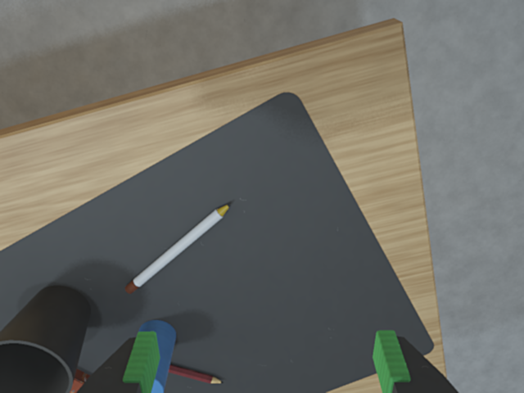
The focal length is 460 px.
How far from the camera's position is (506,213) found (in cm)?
134.4

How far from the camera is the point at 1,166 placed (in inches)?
15.13

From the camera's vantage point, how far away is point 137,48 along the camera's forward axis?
3.696 ft

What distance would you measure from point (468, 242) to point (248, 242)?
45.97 inches

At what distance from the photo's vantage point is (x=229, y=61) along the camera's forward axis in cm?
114.0

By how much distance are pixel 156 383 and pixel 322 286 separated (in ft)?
0.571

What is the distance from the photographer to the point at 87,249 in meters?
0.423

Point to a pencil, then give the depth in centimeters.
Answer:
(193, 374), 49.1 centimeters

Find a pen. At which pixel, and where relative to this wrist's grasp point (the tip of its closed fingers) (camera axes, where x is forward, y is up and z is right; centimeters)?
[177,249], offset (28.5, -0.7, -7.7)

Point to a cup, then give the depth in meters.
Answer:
[47, 330], 0.384 meters

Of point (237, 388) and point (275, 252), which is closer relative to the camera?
point (275, 252)

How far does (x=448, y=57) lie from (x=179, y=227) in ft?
3.190

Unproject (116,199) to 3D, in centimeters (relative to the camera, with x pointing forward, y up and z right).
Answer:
(39.9, -0.3, -12.6)

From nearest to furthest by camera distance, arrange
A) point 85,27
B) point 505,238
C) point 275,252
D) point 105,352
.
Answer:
point 275,252
point 105,352
point 85,27
point 505,238

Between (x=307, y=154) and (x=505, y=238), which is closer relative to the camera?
(x=307, y=154)

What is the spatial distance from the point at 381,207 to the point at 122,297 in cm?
26.2

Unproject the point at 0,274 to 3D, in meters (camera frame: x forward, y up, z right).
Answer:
(0.436, -0.073, -0.248)

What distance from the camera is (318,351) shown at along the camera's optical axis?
484 millimetres

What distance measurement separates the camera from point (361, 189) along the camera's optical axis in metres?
0.394

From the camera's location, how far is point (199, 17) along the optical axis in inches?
43.02
